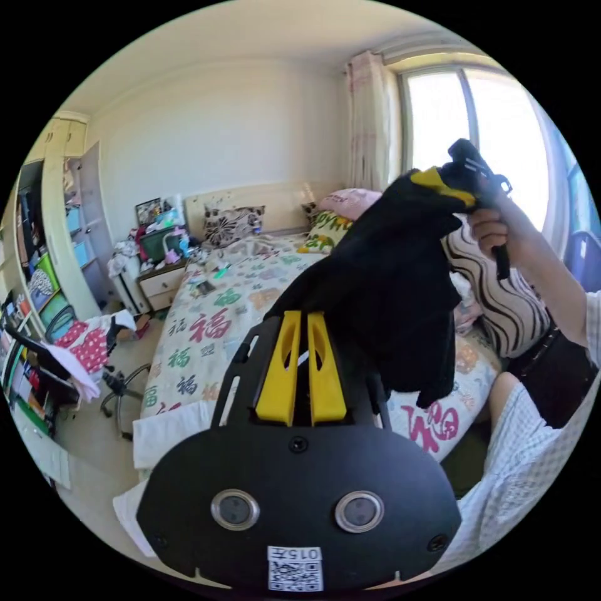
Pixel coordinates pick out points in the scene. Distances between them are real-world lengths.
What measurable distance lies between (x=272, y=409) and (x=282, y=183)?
2.390 m

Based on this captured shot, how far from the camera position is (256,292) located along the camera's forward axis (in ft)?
3.324

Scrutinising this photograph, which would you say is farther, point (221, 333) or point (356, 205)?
point (356, 205)

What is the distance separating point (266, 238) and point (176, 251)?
97.6 cm

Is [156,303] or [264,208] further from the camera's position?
[264,208]

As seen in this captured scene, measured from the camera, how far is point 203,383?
536 mm

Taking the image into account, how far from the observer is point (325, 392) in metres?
0.068

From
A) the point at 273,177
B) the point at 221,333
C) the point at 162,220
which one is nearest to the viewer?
the point at 221,333

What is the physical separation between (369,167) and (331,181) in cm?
62.3

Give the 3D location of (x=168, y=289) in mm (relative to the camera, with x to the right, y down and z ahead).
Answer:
(-1367, -178, 1474)

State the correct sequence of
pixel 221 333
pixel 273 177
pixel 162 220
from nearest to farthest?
pixel 221 333 → pixel 162 220 → pixel 273 177

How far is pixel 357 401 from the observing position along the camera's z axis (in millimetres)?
64

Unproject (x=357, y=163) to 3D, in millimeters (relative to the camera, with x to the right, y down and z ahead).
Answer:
(641, -1693, 1601)

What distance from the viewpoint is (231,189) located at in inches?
66.59

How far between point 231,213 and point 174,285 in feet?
3.103

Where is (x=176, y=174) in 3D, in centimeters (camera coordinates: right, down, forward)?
(-146.3, -153.2, 135.5)

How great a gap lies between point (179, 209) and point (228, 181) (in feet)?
2.120

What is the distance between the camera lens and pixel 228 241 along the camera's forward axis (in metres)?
1.647

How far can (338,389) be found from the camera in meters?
0.070

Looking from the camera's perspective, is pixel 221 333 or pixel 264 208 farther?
pixel 264 208

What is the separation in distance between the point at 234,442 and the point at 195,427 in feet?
1.807

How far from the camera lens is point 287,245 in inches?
66.49

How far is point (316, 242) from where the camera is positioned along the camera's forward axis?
155.0 centimetres
